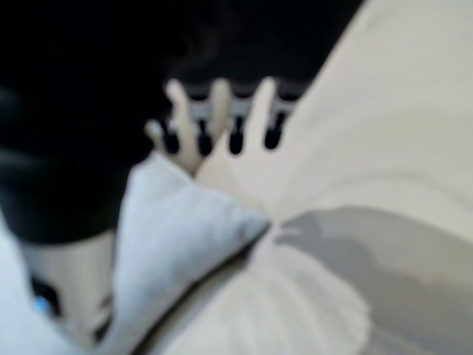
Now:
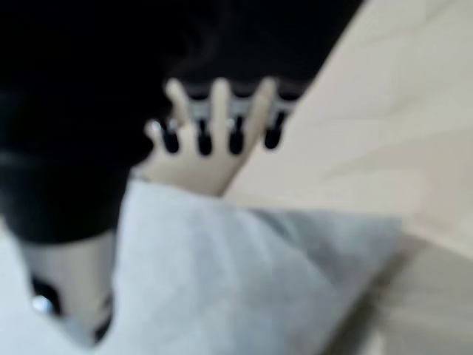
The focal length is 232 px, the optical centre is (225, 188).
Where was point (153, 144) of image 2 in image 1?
on the gripper
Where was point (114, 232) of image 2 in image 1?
on the gripper
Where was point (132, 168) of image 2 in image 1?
on the gripper
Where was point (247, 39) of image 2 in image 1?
on the gripper
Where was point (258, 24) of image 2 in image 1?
on the gripper
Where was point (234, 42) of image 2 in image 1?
on the gripper
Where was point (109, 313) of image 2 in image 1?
on the gripper
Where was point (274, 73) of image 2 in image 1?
on the gripper
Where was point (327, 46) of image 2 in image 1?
on the gripper
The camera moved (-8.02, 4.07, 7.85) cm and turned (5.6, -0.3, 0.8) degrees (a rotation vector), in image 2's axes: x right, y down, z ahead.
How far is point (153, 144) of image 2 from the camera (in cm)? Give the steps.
Same point in image 1: it moves with the camera, so can't triangulate
Depth ≈ 6.3 cm
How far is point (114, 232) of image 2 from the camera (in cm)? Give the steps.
Same point in image 1: it moves with the camera, so can't triangulate
Depth ≈ 6.9 cm
